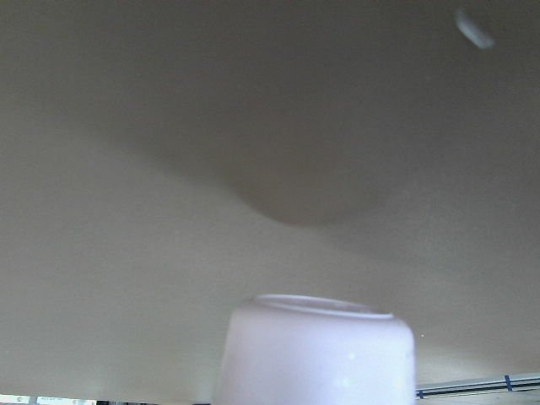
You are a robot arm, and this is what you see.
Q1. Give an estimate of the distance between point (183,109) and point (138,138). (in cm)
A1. Roughly 1.8 cm in a straight line.

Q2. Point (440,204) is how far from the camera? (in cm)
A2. Point (440,204) sits about 13.8 cm away.

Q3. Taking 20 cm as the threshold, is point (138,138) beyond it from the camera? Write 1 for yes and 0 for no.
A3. 0

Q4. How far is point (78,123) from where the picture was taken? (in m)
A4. 0.102 m or so.

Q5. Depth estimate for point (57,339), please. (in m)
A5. Point (57,339) sits about 0.310 m away.

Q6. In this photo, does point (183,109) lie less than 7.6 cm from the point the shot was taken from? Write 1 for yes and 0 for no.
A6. 0

